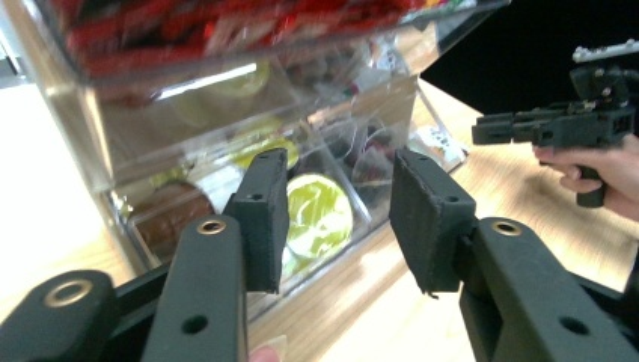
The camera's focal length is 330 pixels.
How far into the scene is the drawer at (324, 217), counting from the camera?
About 20.8 centimetres.
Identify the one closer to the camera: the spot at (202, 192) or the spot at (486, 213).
The spot at (202, 192).
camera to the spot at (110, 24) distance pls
About 7.1 centimetres.
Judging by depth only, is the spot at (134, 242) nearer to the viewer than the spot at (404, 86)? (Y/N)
Y.
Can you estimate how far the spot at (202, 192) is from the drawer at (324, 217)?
About 7.8 centimetres.
